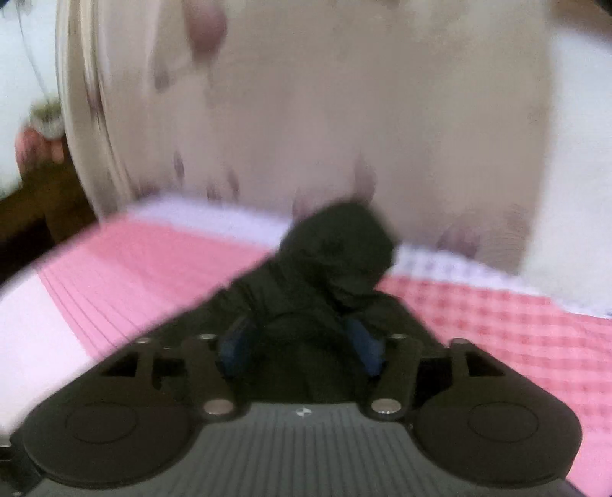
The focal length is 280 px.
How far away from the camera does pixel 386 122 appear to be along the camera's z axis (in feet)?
0.97

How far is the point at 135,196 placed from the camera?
725 millimetres

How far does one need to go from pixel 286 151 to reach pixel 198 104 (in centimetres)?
21.6

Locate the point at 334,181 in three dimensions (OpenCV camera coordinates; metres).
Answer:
(0.044, -0.103, 0.400)

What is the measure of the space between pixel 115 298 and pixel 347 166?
41.9 centimetres

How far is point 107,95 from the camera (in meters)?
0.52

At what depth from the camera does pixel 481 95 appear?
0.22 m

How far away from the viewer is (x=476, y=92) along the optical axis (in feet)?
0.73

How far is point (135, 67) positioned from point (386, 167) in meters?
0.60

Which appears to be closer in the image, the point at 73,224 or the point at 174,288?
the point at 174,288

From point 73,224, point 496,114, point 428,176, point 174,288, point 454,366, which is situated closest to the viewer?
point 454,366

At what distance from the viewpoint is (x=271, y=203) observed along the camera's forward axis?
49.6 centimetres

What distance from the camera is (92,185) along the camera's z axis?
2.826 ft

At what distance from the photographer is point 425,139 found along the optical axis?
0.28 meters

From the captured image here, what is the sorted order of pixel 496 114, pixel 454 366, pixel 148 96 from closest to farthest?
1. pixel 454 366
2. pixel 496 114
3. pixel 148 96

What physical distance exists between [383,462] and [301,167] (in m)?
0.41

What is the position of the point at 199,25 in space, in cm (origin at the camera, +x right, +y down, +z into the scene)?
(-15.5, -33.9, 29.9)

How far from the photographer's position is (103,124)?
582 mm

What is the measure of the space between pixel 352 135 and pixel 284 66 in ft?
0.44

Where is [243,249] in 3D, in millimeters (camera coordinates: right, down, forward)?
(-103, -7, 476)

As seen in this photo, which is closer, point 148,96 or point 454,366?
point 454,366

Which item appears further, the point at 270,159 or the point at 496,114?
the point at 270,159

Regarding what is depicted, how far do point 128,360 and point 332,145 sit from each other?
35.4 centimetres
